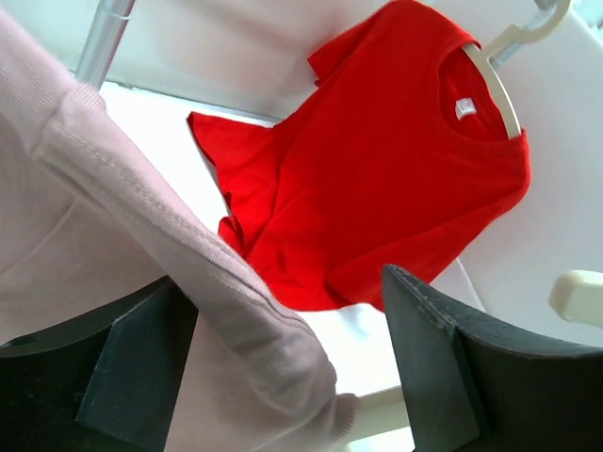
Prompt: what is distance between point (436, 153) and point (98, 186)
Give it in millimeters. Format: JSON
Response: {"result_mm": 539}

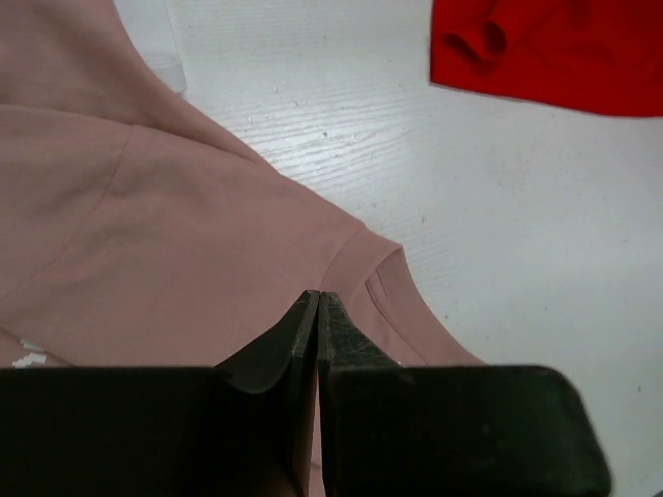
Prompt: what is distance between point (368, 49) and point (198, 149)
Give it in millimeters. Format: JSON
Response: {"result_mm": 136}

